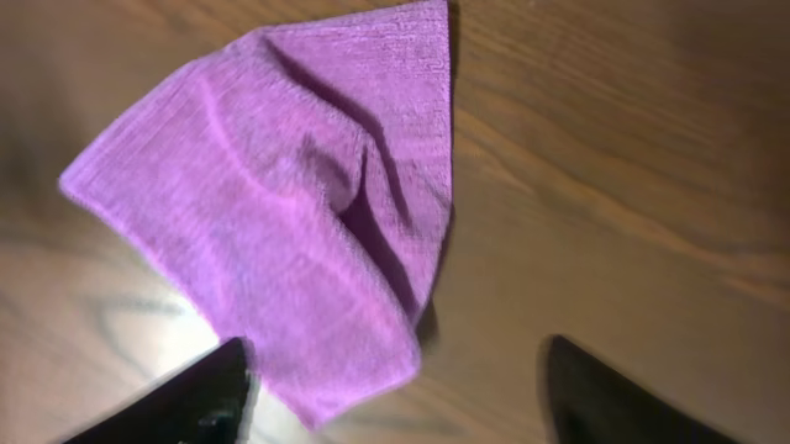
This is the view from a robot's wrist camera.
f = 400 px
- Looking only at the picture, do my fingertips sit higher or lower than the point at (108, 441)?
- higher
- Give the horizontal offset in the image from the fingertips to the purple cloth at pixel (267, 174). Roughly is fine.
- 9 cm left
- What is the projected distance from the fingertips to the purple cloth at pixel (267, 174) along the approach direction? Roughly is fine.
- 20 cm
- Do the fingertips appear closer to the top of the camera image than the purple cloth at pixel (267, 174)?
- no
